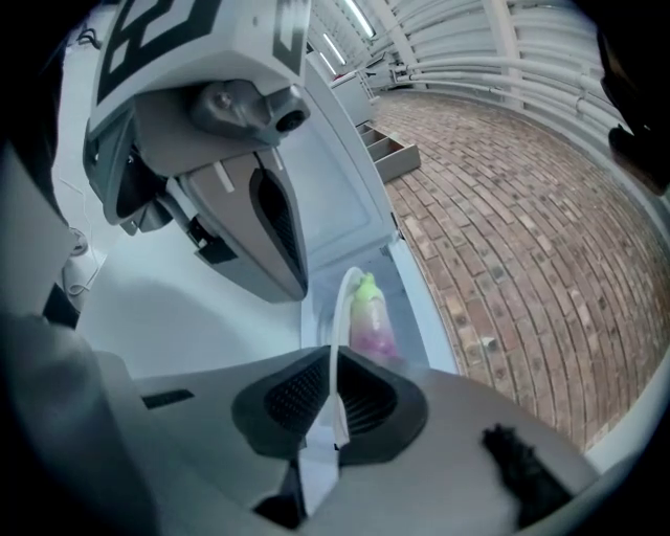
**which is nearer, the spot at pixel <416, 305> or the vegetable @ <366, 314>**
vegetable @ <366, 314>

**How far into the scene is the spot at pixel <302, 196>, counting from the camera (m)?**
0.215

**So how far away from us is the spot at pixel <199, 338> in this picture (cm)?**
14.7

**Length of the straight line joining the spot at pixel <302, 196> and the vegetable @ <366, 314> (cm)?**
18.2

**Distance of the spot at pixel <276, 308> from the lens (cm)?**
27.9

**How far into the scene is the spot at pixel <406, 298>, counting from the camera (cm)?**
43.9

